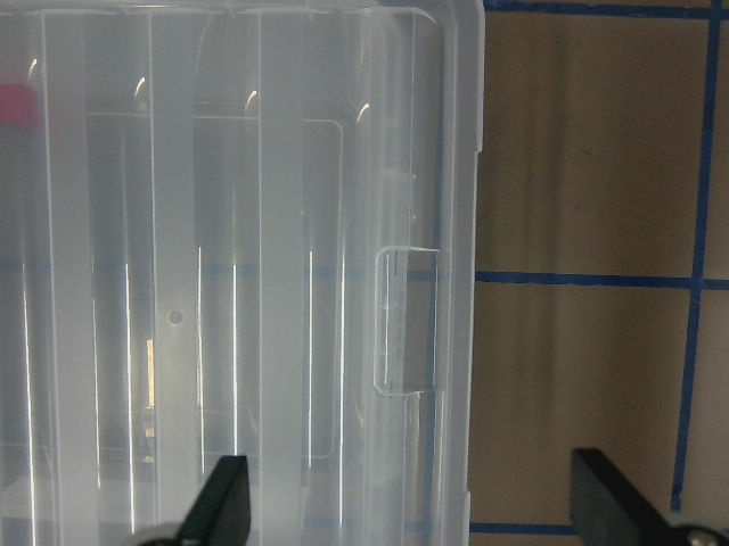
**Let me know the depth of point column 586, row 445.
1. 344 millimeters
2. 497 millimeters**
2.

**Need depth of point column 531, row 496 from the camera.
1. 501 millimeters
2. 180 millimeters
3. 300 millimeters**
1.

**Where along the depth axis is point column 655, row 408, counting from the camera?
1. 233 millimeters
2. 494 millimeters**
2.

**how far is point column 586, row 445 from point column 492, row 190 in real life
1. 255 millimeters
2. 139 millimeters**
1.

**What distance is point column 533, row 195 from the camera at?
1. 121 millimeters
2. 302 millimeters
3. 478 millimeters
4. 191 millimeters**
3.

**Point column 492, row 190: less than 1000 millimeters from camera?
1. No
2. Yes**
2.

